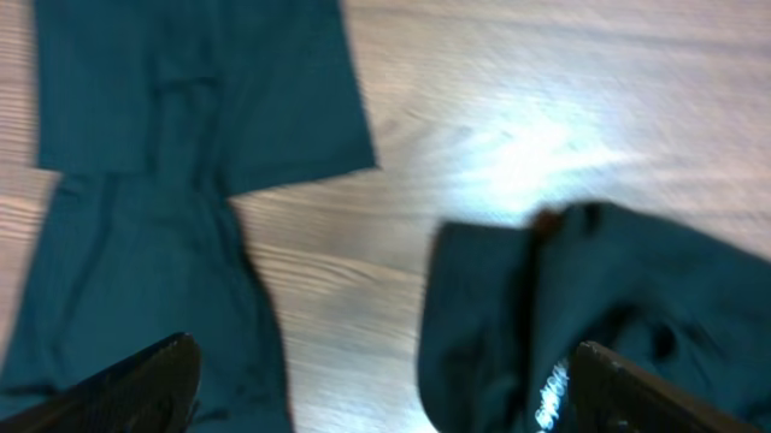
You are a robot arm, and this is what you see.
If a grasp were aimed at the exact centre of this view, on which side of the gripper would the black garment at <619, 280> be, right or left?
right

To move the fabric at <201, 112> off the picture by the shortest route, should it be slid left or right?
left

